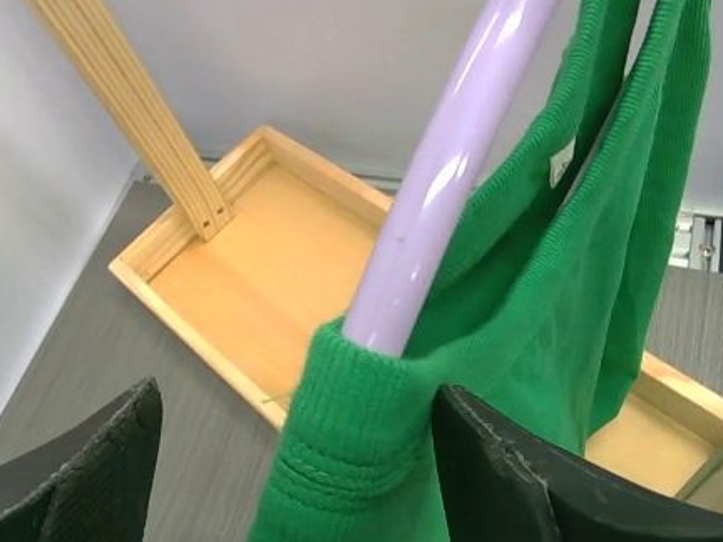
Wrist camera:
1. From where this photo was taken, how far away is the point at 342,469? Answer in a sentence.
It's roughly 114 mm from the lens.
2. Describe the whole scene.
A glossy light purple rod or tube runs into a piece of green fabric that hangs in front of the camera. Behind it are shallow light wooden trays or frames and a wooden post on a grey surface, with pale walls around them. Dark gripper fingers reach in from the bottom of the view.
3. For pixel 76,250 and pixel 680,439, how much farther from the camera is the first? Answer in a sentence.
Depth difference is 243 mm.
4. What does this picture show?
It shows a close view of green cloth around a light purple rod, with dark gripper fingers nearby and wooden trays or frames behind.
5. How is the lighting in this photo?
The scene is brightly and fairly evenly lit, with shiny highlights on the purple rod.
